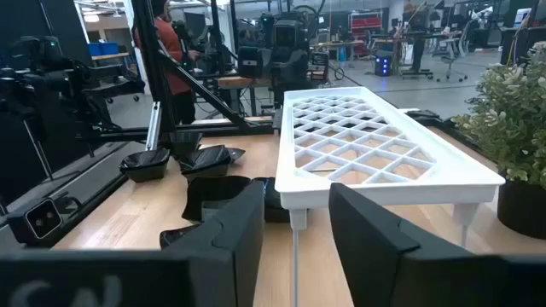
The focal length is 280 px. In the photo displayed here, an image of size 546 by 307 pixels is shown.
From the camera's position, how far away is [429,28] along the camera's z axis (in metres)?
3.645

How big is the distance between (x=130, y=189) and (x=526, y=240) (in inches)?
21.29

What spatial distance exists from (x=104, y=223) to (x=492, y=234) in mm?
489

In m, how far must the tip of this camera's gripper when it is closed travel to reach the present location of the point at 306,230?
0.244

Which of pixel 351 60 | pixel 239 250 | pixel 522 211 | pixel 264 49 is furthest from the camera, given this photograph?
pixel 351 60

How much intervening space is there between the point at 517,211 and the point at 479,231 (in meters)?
0.043

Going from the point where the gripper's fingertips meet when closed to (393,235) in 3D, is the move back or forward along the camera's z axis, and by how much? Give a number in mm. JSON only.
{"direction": "back", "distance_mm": 44}

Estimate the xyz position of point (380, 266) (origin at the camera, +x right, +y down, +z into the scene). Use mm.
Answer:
(27, 28, 68)

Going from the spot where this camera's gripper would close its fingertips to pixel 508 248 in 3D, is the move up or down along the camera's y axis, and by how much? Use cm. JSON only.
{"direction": "down", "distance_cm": 8.1}

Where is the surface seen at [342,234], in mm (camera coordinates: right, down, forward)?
(23, 27, 92)

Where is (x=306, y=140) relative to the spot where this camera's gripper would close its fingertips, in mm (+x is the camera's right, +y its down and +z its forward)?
(20, -29, 139)

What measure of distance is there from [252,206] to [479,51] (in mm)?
4898

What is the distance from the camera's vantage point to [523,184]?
11.37 inches

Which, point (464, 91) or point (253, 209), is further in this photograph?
point (464, 91)

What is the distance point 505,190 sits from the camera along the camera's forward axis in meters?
0.310

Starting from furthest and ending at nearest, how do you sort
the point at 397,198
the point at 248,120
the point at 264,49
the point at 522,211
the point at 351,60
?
the point at 351,60 > the point at 248,120 > the point at 264,49 > the point at 522,211 > the point at 397,198

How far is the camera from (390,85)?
3.482 metres

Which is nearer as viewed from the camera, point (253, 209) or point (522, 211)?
point (253, 209)

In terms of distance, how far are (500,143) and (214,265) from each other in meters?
0.360

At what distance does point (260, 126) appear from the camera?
652 mm

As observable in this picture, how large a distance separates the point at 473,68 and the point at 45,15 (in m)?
4.479

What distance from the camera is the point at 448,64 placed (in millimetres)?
3828

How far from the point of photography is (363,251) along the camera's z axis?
7.8cm

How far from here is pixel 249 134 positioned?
0.661m

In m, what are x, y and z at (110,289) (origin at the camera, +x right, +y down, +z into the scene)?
(-0.021, 0.017, 0.035)

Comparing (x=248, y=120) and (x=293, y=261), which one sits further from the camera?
(x=248, y=120)

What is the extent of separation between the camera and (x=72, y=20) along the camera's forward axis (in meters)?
1.559
